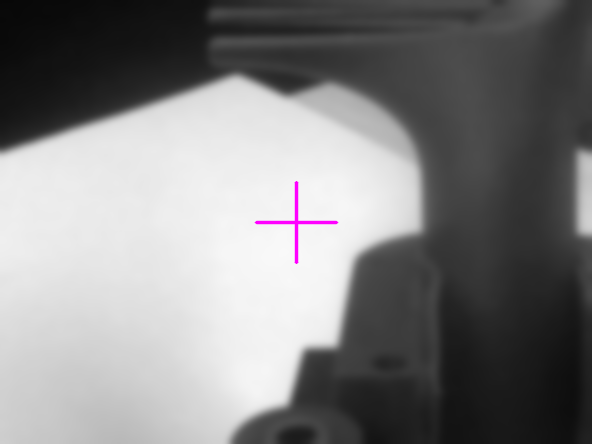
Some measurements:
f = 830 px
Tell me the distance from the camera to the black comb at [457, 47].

3.3 in

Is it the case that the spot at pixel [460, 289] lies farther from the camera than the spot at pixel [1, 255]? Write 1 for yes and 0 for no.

0

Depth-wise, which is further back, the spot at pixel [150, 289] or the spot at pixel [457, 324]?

The spot at pixel [150, 289]

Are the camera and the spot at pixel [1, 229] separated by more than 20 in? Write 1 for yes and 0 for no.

0

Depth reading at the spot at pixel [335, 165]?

15.6 in

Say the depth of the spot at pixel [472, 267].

3.5 in

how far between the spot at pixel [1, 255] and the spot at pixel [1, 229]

0.9 in

